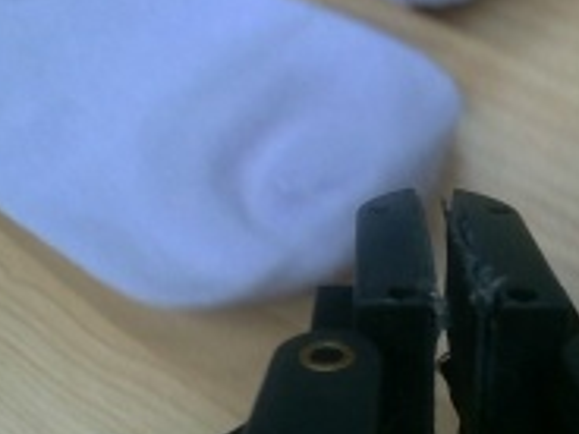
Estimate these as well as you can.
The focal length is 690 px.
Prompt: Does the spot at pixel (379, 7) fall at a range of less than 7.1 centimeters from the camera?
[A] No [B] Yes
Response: [A]

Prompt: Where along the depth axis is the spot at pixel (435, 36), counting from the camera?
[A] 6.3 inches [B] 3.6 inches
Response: [A]

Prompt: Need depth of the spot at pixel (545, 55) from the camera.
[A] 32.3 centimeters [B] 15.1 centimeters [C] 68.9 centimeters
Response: [B]

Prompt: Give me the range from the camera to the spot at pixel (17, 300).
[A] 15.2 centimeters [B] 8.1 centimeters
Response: [A]

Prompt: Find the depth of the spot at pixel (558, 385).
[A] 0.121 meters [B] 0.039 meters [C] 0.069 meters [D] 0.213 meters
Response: [C]

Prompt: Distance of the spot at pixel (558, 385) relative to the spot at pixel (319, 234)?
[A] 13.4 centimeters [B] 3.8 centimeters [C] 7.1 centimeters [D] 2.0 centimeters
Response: [C]

